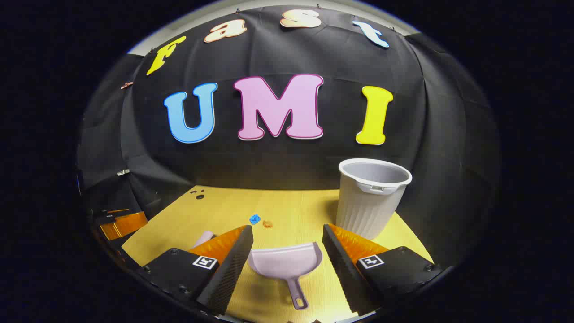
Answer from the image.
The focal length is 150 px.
1. Say which is nearer to the lens: the point at (302,221) or the point at (342,158).
the point at (302,221)
2. Can you see whether the point at (212,149) or the point at (261,237) is farther from the camera?
the point at (212,149)
3. Tell me how far into the scene the point at (200,98) sits, measured from the camera. Round it.
0.46 metres
4. From the camera's viewpoint, is the point at (285,159) closer in than the point at (251,222)? Yes or no?
no
